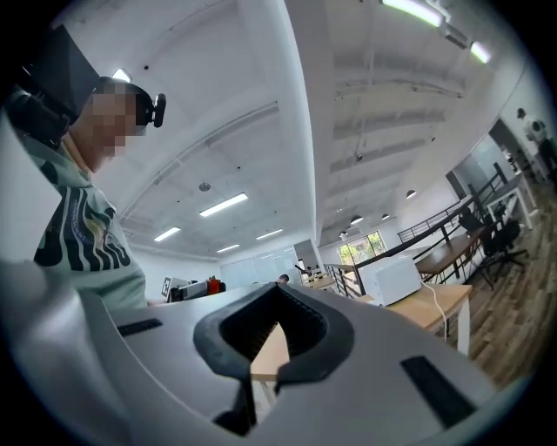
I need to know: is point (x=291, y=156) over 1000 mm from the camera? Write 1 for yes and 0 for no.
1
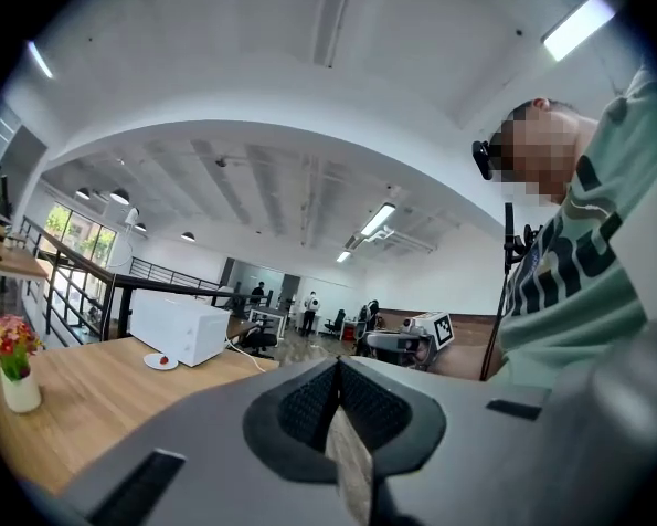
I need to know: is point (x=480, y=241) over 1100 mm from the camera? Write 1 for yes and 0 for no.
1
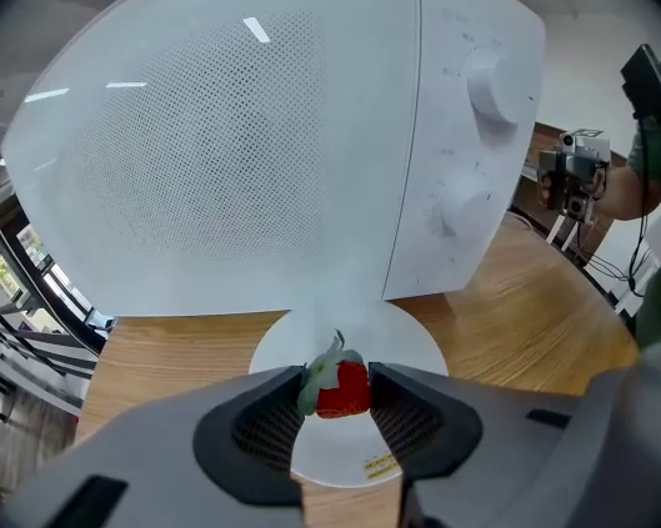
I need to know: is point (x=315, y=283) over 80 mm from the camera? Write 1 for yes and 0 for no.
1
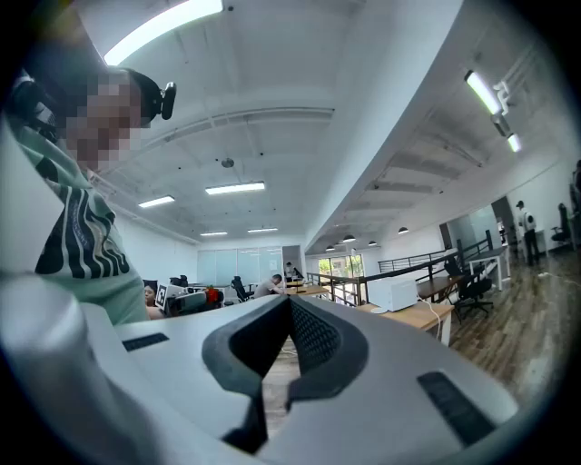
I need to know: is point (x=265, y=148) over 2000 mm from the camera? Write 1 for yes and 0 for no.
1
